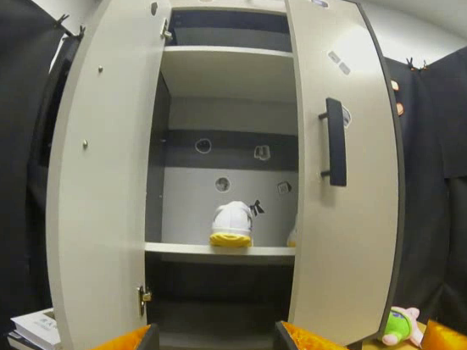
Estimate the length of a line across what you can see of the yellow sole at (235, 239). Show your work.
Real span: about 6.6 cm
Edges: (209, 238), (251, 241)
Span in pixels = sqrt((251 - 209)^2 + (241 - 238)^2) = 42 px
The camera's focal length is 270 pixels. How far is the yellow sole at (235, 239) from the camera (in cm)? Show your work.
Distance from the camera = focal length * real span / span in pixels = 270 * 6.6 / 42 = 42.4 cm
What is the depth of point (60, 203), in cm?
20.2
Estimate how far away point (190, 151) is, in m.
0.72
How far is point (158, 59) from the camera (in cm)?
45.1
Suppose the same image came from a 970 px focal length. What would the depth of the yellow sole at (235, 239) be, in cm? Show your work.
Distance from the camera = focal length * real span / span in pixels = 970 * 6.6 / 42 = 152.4 cm
